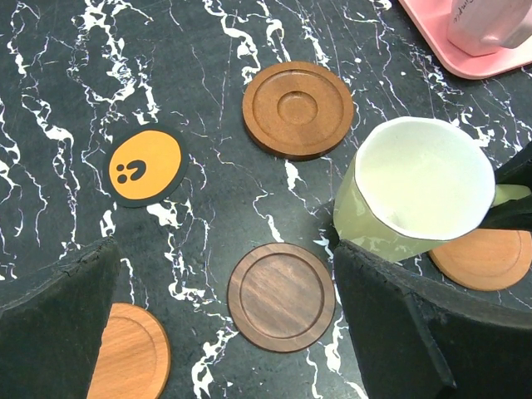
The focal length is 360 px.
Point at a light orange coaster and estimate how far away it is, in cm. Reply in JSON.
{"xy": [483, 259], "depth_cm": 30.2}
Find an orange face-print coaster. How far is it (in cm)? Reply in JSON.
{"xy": [148, 160], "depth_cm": 34.9}
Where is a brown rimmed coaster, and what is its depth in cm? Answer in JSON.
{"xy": [280, 286], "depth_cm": 30.1}
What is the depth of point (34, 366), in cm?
8.5
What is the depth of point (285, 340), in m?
0.286
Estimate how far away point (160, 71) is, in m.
0.388
